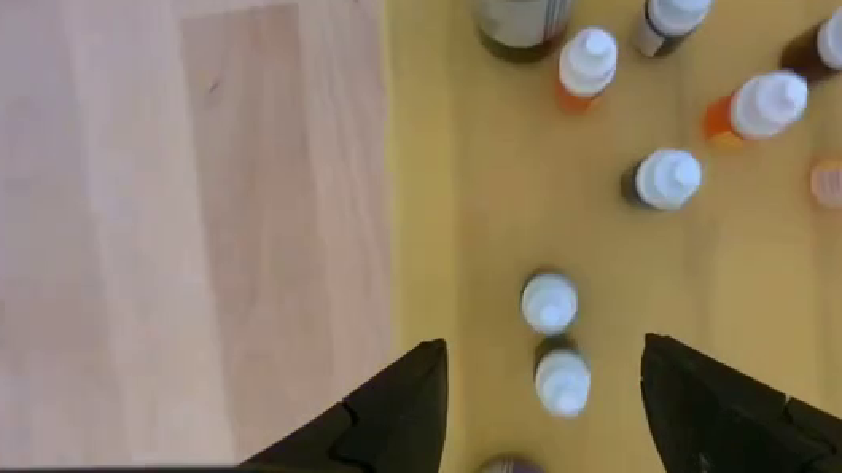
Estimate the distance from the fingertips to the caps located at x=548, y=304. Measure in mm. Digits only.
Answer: 47
